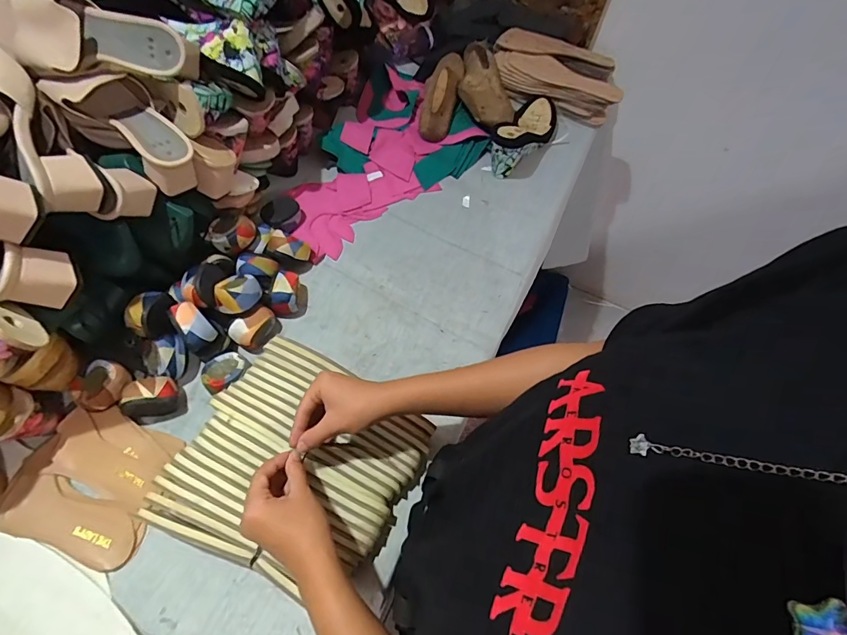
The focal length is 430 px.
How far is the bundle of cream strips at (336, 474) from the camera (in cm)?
50.2
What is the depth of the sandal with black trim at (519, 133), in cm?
81.0
